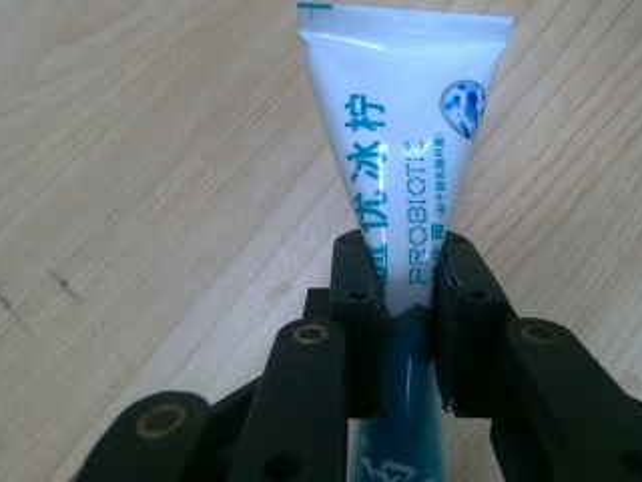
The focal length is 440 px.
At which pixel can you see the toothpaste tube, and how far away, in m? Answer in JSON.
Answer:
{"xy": [408, 171], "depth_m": 0.084}

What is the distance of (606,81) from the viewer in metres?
0.14

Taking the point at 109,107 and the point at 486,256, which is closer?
the point at 486,256

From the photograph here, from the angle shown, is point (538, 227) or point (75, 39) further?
point (75, 39)

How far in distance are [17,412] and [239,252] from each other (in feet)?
0.33

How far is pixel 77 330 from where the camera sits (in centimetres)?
16.1

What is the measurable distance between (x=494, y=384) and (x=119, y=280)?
13.2 cm

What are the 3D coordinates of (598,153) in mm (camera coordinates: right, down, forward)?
(91, -28, 135)

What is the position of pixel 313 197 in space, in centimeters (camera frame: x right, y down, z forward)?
(-0.2, -1.5, 15.0)

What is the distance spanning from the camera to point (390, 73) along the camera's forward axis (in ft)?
0.26

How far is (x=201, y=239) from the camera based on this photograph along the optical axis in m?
0.15

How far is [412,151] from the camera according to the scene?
83 millimetres

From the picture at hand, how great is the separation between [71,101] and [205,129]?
2.09 inches

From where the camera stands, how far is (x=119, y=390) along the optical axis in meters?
0.16

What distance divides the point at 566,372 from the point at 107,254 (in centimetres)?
15.0

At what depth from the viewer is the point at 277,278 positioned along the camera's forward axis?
0.492 ft

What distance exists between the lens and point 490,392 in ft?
0.26

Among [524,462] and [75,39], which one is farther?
[75,39]
